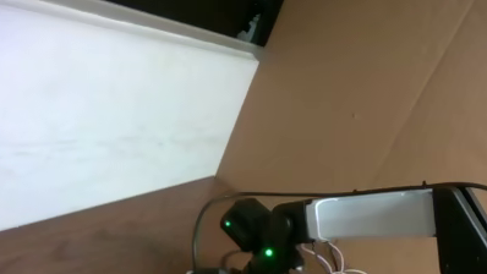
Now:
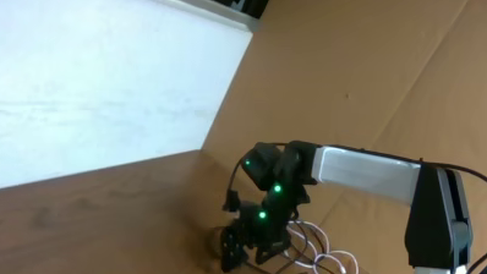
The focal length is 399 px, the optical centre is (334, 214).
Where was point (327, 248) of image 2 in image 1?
[342, 266]
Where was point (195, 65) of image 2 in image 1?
[204, 96]
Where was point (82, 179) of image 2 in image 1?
[101, 211]
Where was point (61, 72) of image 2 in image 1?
[77, 113]
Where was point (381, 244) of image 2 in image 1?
[396, 259]
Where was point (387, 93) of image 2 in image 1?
[392, 110]
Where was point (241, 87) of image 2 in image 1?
[250, 113]
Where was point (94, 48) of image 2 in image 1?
[106, 87]
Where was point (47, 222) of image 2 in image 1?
[67, 254]
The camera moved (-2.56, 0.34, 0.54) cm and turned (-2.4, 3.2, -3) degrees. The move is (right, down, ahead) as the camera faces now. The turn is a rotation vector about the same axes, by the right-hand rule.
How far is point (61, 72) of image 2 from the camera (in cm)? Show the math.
Match in image 1: (77, 113)
Lens distortion: small
Corrected for the turn = (77, 113) rotated by (2.4, -3.2, 3) degrees = (47, 76)
Parallax in x = 47 - 61 = -14 px
Pixels from centre = 47 - 334 = -287 px
Depth = (focal length · move right - pixels from centre · move ahead) / parallax = (399 · (-2.56) - (-287) · 0.54) / (-14) = (-1021.44 - (-154.98)) / (-14) = -866.46 / (-14) = 61.9 cm
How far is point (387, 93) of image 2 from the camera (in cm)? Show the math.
Match in image 1: (392, 110)
Lens distortion: small
Corrected for the turn = (392, 110) rotated by (2.4, -3.2, 3) degrees = (376, 95)
Parallax in x = 376 - 387 = -11 px
Pixels from centre = 376 - 334 = 42 px
Depth = (focal length · move right - pixels from centre · move ahead) / parallax = (399 · (-2.56) - 42 · 0.54) / (-11) = (-1021.44 - 22.68) / (-11) = -1044.12 / (-11) = 94.9 cm
